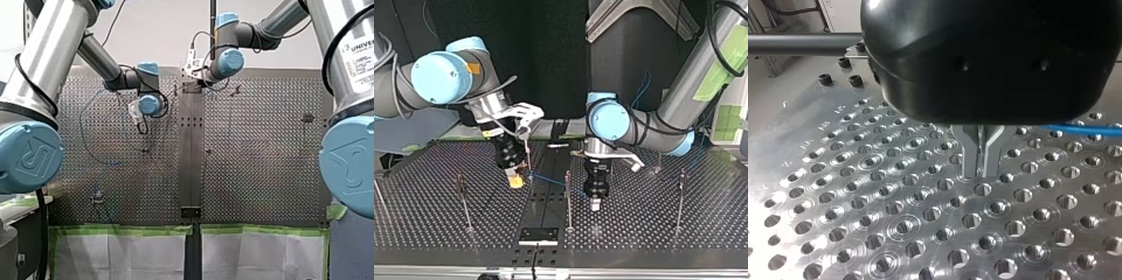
Q: the depth at the point at (818, 233)? A rough figure will do.
A: 0.17 m
Q: what is distance of the point at (801, 215) to the camera
A rough figure will do.
A: 0.19 m
Q: How far does the point at (1044, 211) sit from the point at (986, 216)? A rough figure will do.
A: 0.03 m
